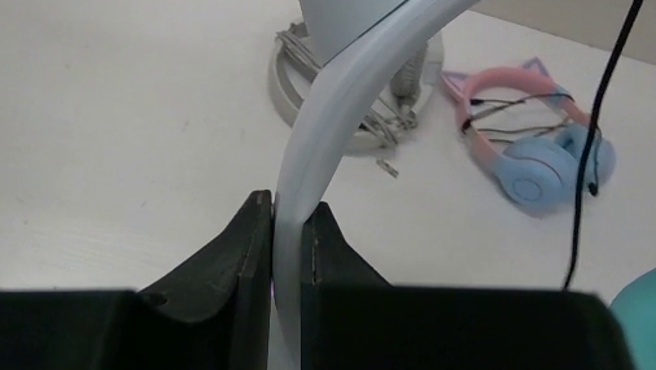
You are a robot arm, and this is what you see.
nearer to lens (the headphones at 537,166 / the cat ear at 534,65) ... headphones
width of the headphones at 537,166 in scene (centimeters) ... 19
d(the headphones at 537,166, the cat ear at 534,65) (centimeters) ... 21
